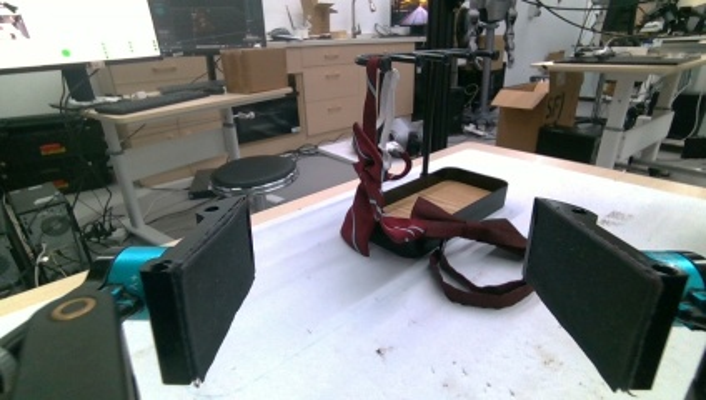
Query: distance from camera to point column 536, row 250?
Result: Somewhere near 0.10 meters.
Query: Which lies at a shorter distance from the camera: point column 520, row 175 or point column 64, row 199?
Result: Should be point column 520, row 175.
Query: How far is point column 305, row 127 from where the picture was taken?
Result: Estimated at 2.97 meters.
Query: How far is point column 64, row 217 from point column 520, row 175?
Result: I get 1.54 meters.
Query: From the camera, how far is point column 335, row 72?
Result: The depth is 2.98 meters.
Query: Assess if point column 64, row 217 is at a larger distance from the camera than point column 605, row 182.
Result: yes
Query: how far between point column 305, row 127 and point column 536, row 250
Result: Somewhere around 2.97 meters.
